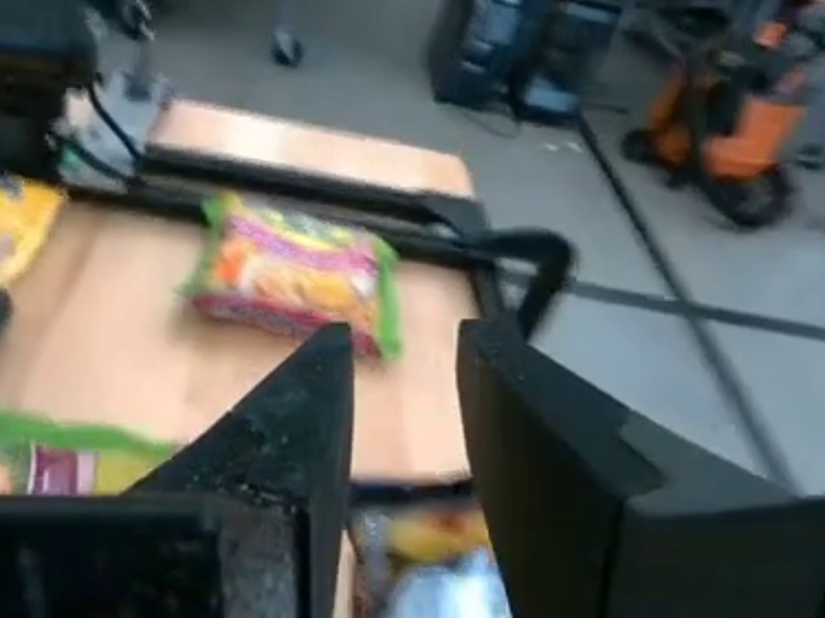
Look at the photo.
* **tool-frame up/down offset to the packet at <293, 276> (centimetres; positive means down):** +14.5
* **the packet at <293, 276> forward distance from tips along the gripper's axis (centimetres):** 34.3
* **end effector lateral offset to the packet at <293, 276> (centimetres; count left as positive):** +3.8
